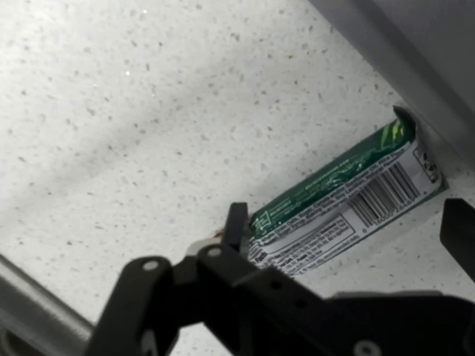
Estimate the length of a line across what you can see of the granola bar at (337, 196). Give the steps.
Physical span ≈ 4.4 cm
Opposite edges: (319, 169), (365, 238)
Apparent span = √((365 - 319)² + (238 - 169)²) = 83 px
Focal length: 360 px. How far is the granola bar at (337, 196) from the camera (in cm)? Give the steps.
Distance = focal length · physical span / apparent span = 360 · 4.4 / 83 = 19.1 cm
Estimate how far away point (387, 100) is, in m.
0.182
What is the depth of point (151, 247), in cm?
21.4
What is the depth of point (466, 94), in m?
0.179
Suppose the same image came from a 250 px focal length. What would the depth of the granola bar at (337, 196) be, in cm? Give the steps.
Distance = focal length · physical span / apparent span = 250 · 4.4 / 83 = 13.3 cm
